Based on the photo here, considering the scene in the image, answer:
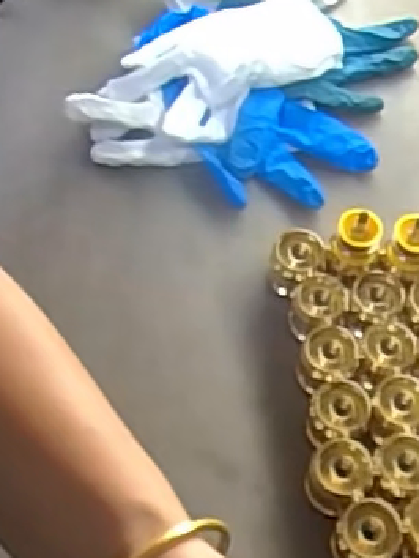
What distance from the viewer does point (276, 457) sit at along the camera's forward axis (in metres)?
0.50

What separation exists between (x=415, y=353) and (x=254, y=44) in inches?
9.04

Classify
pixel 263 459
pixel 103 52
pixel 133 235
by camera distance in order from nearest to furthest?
pixel 263 459 → pixel 133 235 → pixel 103 52

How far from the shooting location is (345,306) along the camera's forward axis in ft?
1.66

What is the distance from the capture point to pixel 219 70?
577 millimetres

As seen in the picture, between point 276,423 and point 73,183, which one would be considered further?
point 73,183

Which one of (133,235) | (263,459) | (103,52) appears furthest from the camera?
(103,52)

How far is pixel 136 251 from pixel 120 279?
2.0cm

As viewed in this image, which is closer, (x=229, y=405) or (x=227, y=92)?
(x=229, y=405)

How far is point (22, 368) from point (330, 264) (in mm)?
227

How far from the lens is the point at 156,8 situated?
64.8cm

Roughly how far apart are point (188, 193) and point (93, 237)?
0.211 feet

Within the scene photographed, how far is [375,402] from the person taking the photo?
0.47m

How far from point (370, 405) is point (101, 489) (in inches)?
8.18

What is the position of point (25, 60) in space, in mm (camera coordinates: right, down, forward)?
(-129, -153, 627)

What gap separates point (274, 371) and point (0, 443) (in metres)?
0.22

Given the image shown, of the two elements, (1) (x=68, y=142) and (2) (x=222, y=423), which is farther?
(1) (x=68, y=142)

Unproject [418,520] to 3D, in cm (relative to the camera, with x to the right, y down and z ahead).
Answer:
(10.0, 11.6, 44.3)

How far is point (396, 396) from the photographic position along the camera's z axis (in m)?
0.47

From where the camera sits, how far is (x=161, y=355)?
1.724 feet

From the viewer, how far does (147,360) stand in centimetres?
52.6

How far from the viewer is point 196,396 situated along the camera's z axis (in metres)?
0.52

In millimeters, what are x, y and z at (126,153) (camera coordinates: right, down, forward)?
(-52, -79, 568)
